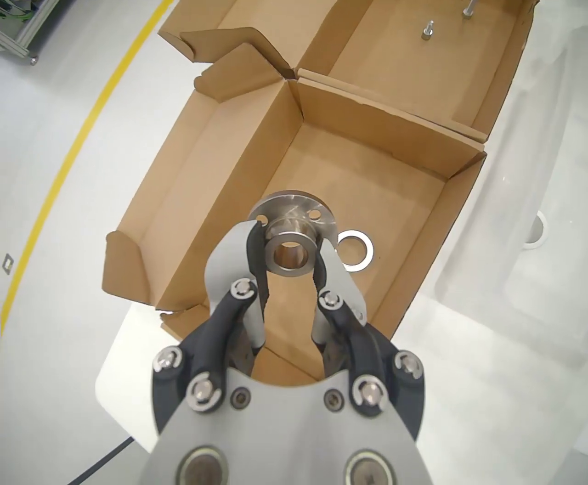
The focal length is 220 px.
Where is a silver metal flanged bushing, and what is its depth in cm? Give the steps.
Location: (295, 219)
Opposite edges: (266, 242), (334, 217)
Size in the image = √((334 - 266)² + (242 - 217)²) = 72 px
True size ≈ 4.0 cm
Depth = focal length · true size / size in the image = 220 · 4.0 / 72 = 12.2 cm
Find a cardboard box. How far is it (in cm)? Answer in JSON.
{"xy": [452, 80], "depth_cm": 26.8}
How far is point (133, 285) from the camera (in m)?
0.272
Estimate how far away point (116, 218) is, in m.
1.224
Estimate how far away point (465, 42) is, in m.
0.268
